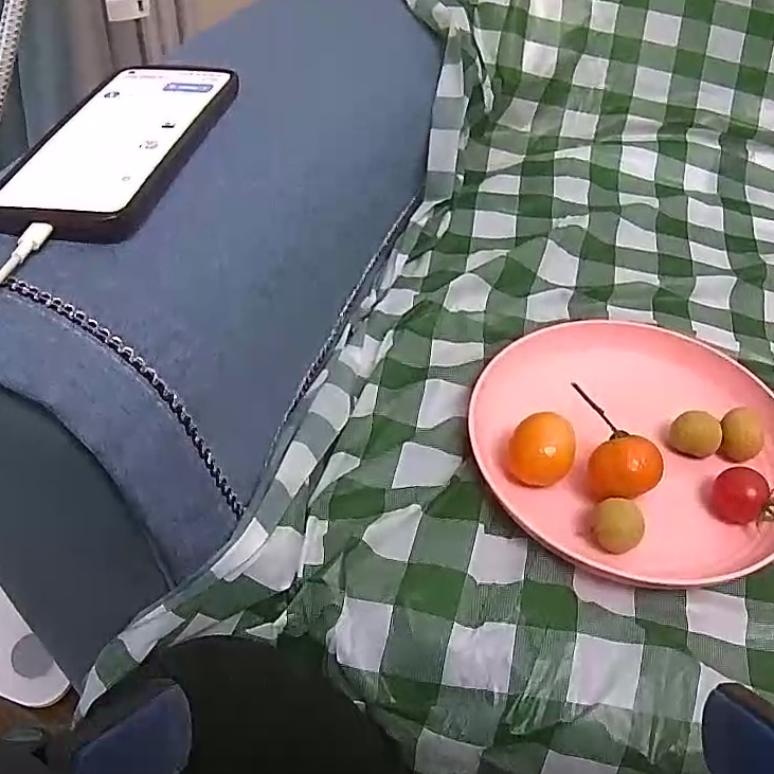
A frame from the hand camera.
<question>Select the object that is smaller in real life: the small orange fruit @ (544, 443) or the pink plate @ (650, 375).</question>
<answer>small orange fruit</answer>
<question>hey, in this photo is the small yellow fruit @ (744, 433) on the left or right side of the small orange fruit @ (544, 443)?</question>
<answer>right</answer>
